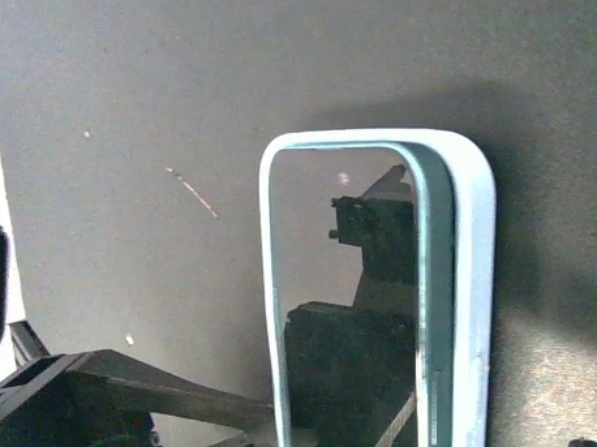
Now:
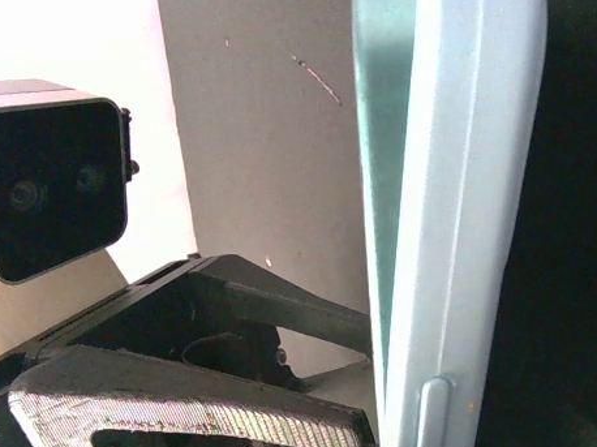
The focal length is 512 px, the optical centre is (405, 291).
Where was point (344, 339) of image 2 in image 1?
[224, 419]
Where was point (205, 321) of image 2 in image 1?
[81, 415]
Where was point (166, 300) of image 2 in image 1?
[43, 399]
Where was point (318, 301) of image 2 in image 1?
[200, 390]
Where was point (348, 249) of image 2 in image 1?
[222, 339]
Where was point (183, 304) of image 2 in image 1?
[59, 401]
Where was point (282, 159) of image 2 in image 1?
[150, 251]
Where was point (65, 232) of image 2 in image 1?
out of view
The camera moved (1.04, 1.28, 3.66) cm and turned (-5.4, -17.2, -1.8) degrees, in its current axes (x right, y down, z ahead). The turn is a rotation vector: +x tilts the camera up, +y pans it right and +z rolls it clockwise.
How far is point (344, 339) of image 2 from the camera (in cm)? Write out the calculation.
In image 1: (224, 419)
Lens distortion: small
Without the rotation = (224, 419) rotated by (5.4, 17.2, 1.8) degrees = (384, 360)
Disparity in x = 384 - 344 = 40 px
Pixels from centre = 384 - 405 = -21 px
Depth = (focal length * move right - pixels from centre * move ahead) / disparity = (512 * 1.04 - (-21) * 3.66) / 40 = (532.48 - (-76.86)) / 40 = 609.34 / 40 = 15.2 cm
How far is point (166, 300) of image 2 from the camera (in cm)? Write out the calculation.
In image 1: (43, 399)
Lens distortion: small
Without the rotation = (43, 399) rotated by (5.4, 17.2, 1.8) degrees = (239, 330)
Disparity in x = 239 - 166 = 73 px
Pixels from centre = 239 - 405 = -166 px
Depth = (focal length * move right - pixels from centre * move ahead) / disparity = (512 * 1.04 - (-166) * 3.66) / 73 = (532.48 - (-607.56)) / 73 = 1140.04 / 73 = 15.6 cm
